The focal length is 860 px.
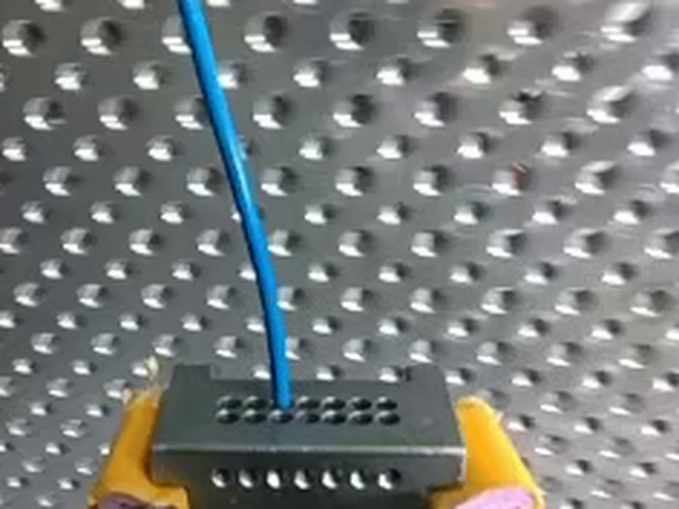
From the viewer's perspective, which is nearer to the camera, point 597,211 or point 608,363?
point 597,211

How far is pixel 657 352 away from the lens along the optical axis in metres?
0.255

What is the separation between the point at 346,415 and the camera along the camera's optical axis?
11.6 cm

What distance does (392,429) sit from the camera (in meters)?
0.114

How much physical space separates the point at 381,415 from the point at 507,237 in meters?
0.128

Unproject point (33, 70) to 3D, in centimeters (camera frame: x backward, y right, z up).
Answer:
(-21.6, -7.7, 4.6)

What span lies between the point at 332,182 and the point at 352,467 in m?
0.127

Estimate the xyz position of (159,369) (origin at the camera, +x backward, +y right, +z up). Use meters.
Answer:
(-0.276, -0.058, -0.037)

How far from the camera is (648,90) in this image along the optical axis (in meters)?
0.208

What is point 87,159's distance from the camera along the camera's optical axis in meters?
0.230

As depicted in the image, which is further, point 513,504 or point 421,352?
point 421,352

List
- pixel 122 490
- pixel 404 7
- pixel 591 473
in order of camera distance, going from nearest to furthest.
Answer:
pixel 122 490, pixel 404 7, pixel 591 473

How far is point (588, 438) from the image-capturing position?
0.278 metres

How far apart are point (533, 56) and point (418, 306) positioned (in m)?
0.080

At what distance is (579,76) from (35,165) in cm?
14.1

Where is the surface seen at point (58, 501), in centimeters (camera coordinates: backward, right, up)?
(-32.3, -10.7, -9.5)

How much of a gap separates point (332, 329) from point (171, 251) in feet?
0.176

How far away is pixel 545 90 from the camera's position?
0.687 ft

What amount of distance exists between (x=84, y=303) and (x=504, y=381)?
0.429 ft

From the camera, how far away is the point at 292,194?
0.760 ft

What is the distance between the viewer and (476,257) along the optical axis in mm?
240

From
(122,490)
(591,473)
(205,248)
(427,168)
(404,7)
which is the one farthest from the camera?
(591,473)
